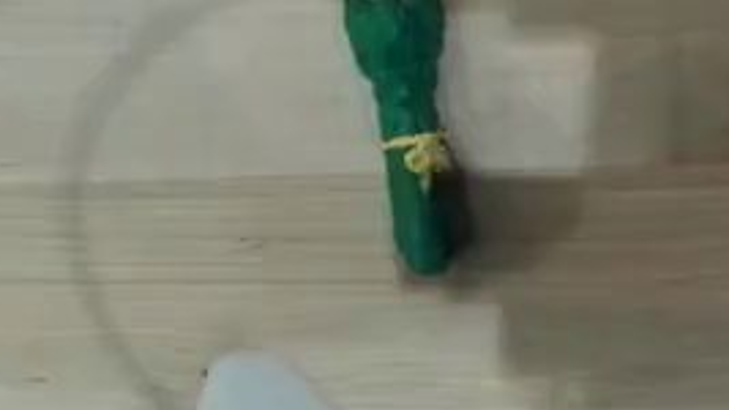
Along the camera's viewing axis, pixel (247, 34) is 0.381 metres out.
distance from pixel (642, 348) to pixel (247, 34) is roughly 0.187 metres
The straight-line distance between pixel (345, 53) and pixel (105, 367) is 0.150 metres.
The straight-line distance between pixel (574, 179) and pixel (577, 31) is 0.054 metres.
